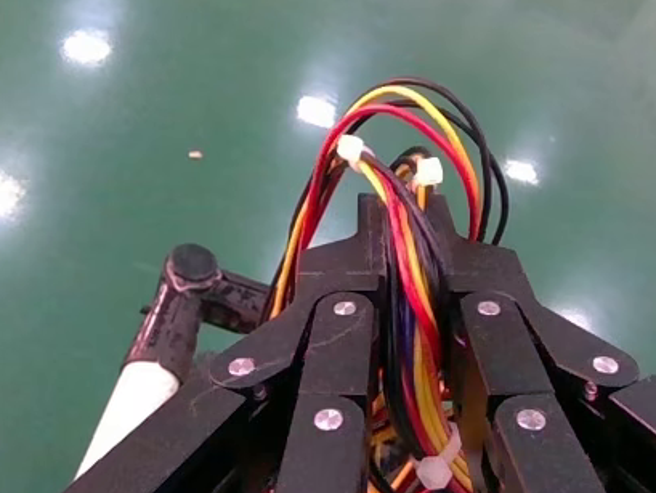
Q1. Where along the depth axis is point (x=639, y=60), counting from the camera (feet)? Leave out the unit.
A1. 12

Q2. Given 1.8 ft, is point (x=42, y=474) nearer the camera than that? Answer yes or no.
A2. No.

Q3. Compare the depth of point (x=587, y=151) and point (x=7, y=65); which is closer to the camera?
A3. point (x=7, y=65)

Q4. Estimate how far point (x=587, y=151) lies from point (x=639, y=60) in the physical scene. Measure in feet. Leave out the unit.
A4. 4

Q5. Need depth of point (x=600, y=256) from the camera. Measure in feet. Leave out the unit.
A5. 7

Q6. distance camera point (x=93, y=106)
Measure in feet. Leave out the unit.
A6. 6

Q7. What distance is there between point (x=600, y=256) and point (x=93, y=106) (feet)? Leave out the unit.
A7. 5

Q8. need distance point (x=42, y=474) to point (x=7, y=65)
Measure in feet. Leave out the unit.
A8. 4

